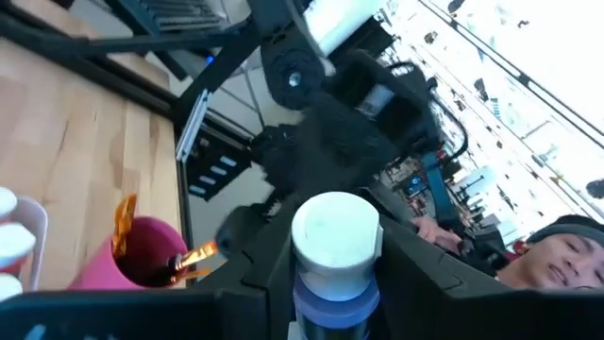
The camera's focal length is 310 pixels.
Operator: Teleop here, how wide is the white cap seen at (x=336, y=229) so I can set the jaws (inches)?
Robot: Roughly 1.0in.
